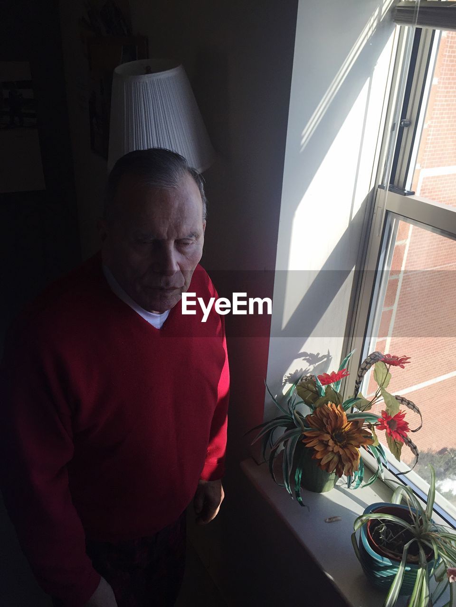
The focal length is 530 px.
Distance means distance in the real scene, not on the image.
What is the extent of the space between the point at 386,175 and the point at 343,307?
348 millimetres

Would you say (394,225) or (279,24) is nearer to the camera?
(279,24)

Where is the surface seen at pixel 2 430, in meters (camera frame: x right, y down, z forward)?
(-0.44, 0.25, 1.03)

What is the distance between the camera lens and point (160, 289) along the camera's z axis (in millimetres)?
1071

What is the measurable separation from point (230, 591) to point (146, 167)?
5.24ft

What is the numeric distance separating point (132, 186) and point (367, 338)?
29.3 inches

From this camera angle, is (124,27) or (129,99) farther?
(124,27)

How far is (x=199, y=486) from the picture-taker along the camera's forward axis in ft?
4.97

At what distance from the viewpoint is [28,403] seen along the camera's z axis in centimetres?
101

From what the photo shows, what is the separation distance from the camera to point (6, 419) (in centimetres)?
102

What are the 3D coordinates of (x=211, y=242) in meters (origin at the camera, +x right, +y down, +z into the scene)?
(-0.05, -0.17, 1.53)

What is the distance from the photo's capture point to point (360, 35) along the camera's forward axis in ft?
3.57

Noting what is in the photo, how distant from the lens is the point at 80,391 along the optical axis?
3.43ft

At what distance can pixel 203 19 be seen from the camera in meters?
1.33

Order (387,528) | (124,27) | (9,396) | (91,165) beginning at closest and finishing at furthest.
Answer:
1. (9,396)
2. (387,528)
3. (124,27)
4. (91,165)

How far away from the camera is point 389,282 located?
52.1 inches

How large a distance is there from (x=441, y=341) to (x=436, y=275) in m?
0.15

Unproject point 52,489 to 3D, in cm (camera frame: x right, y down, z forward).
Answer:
(-36, 38, 109)

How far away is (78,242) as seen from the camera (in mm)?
2668

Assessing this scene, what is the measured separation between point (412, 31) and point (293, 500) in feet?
3.69

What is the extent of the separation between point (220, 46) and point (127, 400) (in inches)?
34.0

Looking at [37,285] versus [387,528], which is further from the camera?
[37,285]

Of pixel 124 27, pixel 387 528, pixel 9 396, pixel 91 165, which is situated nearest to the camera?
pixel 9 396
